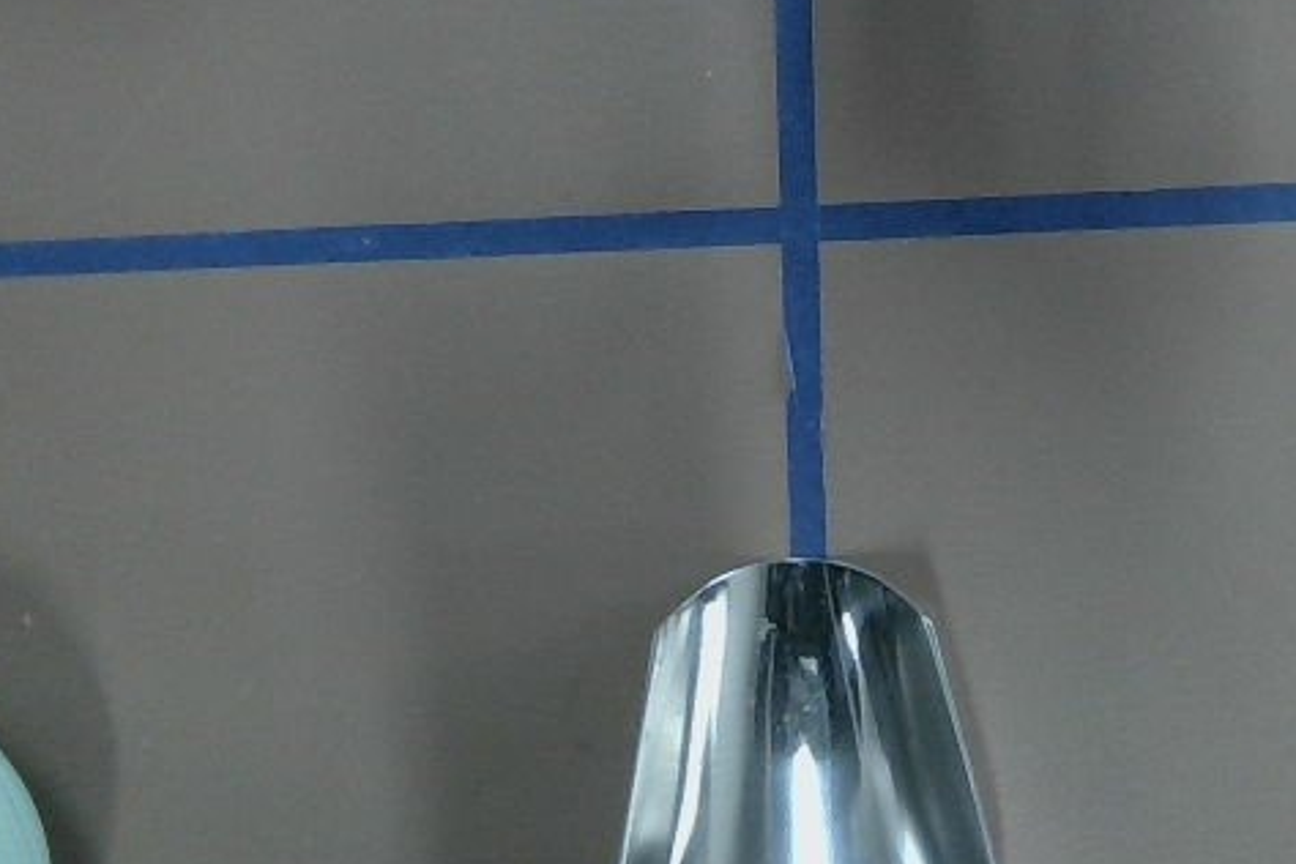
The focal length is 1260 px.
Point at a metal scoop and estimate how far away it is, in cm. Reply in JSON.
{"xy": [807, 835], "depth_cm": 32.0}
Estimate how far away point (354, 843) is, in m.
0.352
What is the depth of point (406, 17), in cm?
34.9
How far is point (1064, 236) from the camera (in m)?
0.337
